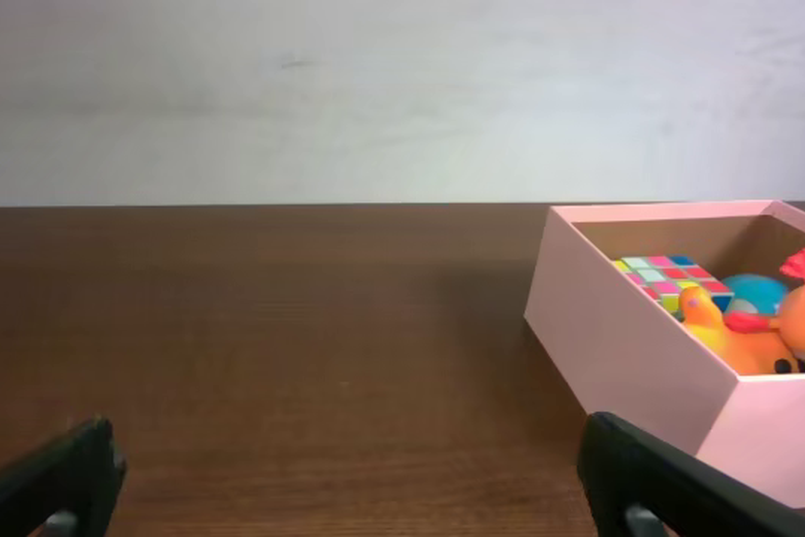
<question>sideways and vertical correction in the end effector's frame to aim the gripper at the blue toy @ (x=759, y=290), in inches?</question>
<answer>11.6 right, 3.7 down</answer>
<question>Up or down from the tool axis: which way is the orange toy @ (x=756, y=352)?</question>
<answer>down</answer>
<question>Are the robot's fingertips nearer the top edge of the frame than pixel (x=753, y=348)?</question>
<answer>Nope.</answer>
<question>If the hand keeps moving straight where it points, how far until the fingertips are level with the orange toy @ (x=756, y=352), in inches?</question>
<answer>6.5</answer>
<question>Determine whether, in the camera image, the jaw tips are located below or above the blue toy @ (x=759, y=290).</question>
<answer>Below.</answer>
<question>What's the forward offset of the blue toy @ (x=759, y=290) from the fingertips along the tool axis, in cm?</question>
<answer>23.5</answer>
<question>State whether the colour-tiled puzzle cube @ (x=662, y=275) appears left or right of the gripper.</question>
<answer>right</answer>
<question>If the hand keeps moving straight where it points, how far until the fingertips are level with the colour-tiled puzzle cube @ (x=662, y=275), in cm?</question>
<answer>25.6</answer>
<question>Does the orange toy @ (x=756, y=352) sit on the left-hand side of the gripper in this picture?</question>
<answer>Nope.</answer>
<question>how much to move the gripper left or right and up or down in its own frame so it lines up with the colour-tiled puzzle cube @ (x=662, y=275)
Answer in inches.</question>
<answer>9.2 right, 3.6 down</answer>
